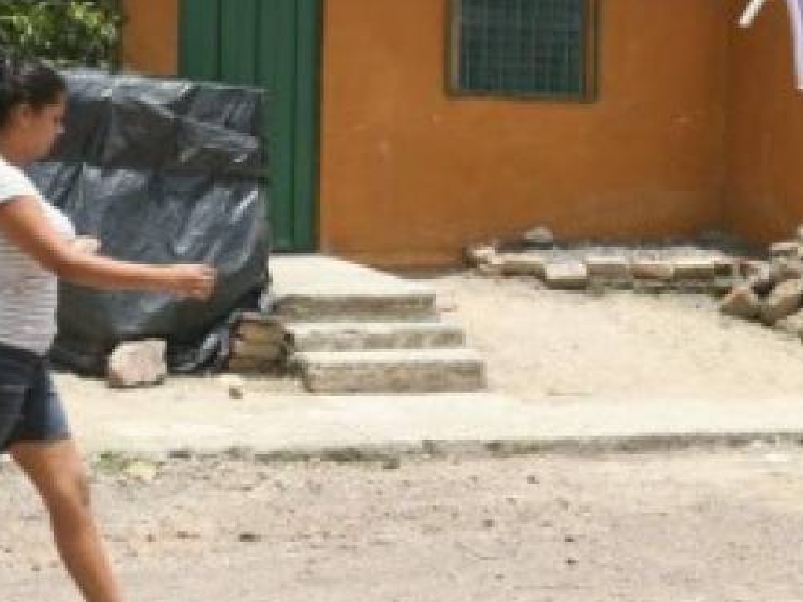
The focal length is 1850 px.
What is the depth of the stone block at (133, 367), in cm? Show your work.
Endpoints: (105, 368), (168, 368)
Real span ≈ 32.5 cm
Span in pixels = 168 - 105 = 63 px
Depth = focal length * real span / span in pixels = 1850 * 32.5 / 63 = 954.4 cm
